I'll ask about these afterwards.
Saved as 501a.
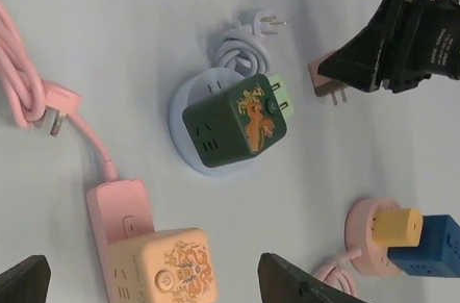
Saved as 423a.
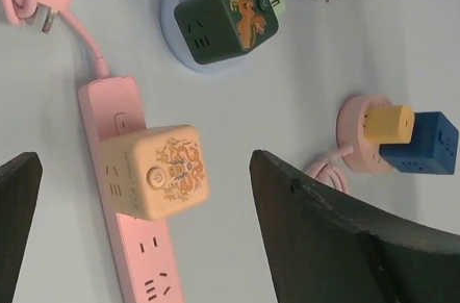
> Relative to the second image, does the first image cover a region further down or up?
Up.
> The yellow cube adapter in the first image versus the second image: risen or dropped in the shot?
Dropped.
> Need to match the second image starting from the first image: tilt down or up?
Down.
